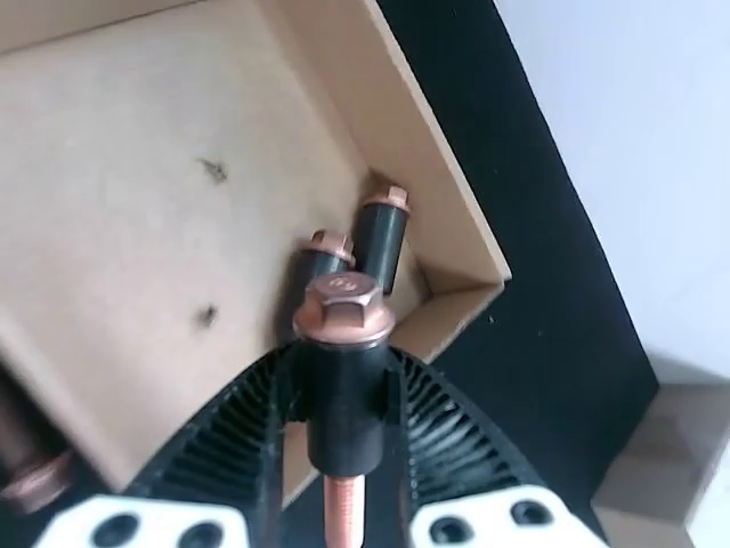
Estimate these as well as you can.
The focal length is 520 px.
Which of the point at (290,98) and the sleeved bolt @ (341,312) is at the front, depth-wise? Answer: The sleeved bolt @ (341,312).
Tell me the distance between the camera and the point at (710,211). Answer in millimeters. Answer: ~284 mm.
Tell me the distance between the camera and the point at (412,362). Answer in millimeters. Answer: ~118 mm.
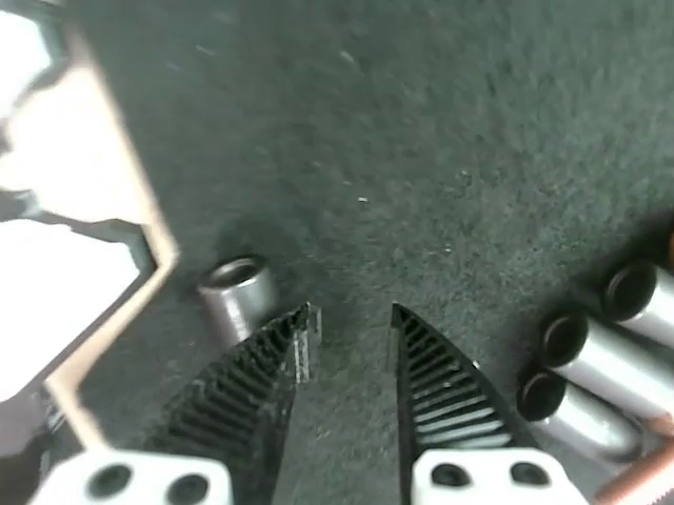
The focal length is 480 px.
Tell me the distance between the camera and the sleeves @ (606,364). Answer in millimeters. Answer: ~131 mm.
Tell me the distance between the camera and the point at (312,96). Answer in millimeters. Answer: ~123 mm.
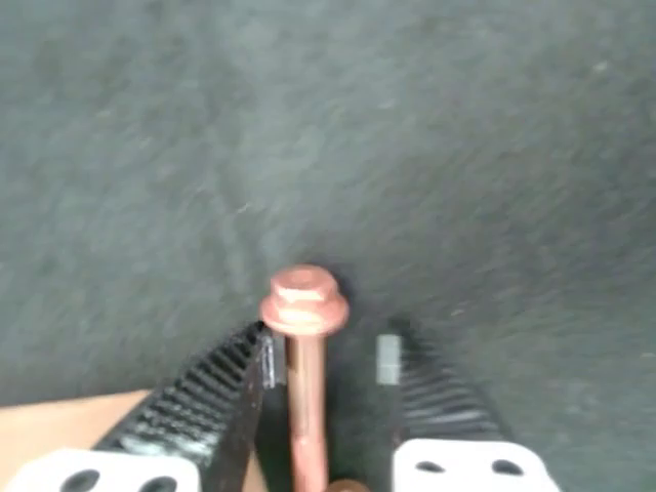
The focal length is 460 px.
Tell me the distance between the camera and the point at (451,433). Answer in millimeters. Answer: ~80 mm.
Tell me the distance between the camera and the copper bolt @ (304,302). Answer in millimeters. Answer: ~110 mm.
